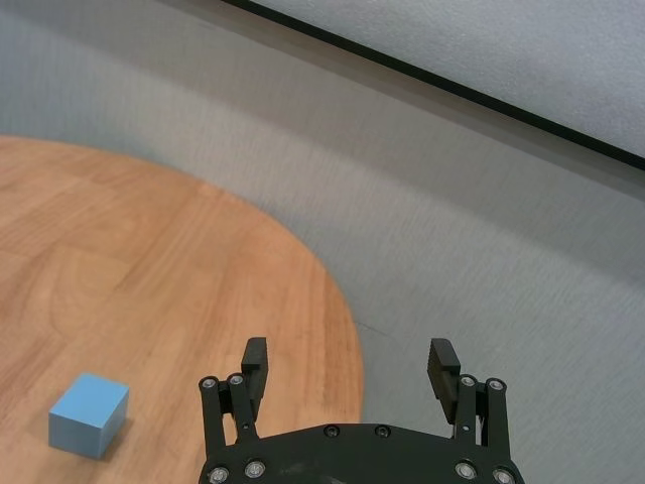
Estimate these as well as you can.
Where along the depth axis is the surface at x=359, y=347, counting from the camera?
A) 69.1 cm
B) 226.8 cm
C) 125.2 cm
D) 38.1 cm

D)

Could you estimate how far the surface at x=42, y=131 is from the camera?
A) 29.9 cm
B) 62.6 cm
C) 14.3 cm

B)

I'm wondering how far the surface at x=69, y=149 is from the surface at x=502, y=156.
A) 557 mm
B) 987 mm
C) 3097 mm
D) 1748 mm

A)

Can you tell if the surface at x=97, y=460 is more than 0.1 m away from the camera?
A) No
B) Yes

B)

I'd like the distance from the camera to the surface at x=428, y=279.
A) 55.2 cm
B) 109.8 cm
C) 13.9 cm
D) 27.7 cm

A)

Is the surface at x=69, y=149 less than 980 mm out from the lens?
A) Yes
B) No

A)

